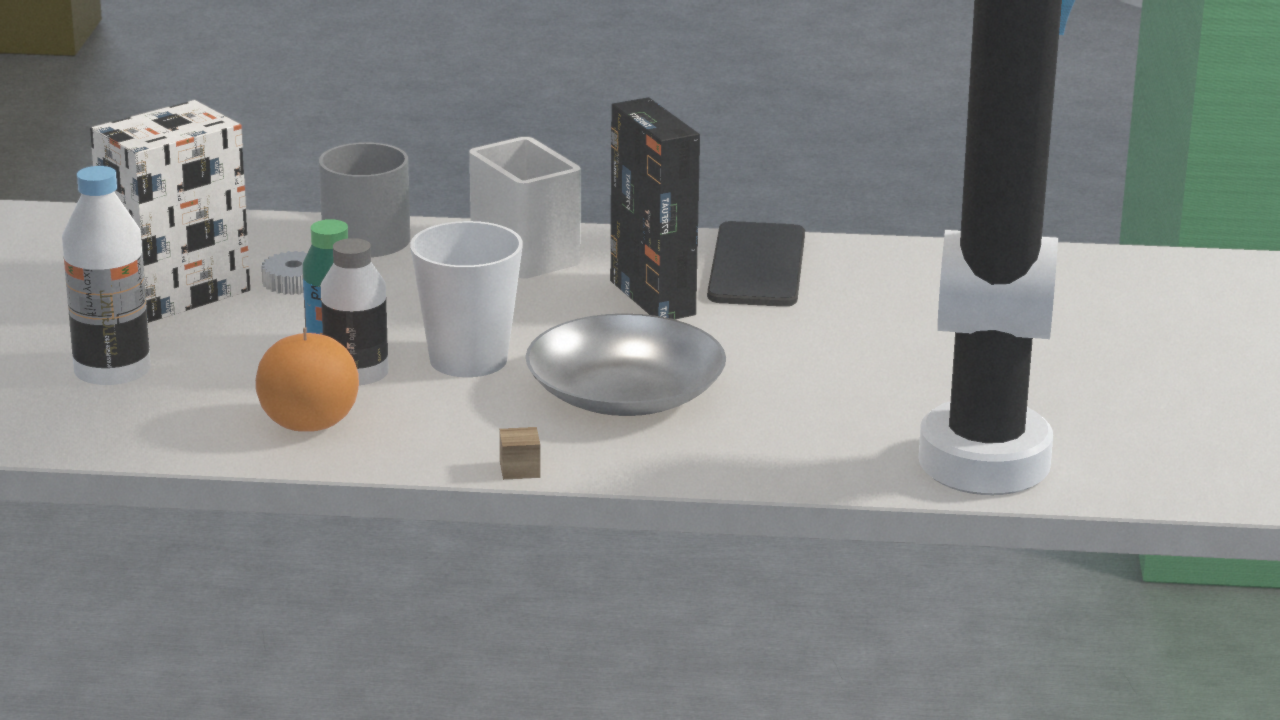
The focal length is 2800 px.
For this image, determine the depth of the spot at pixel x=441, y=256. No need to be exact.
Roughly 2.3 m from the viewpoint.

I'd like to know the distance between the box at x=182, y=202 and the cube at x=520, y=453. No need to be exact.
0.4 m

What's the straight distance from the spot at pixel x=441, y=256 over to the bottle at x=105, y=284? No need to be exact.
Roughly 0.3 m in a straight line.

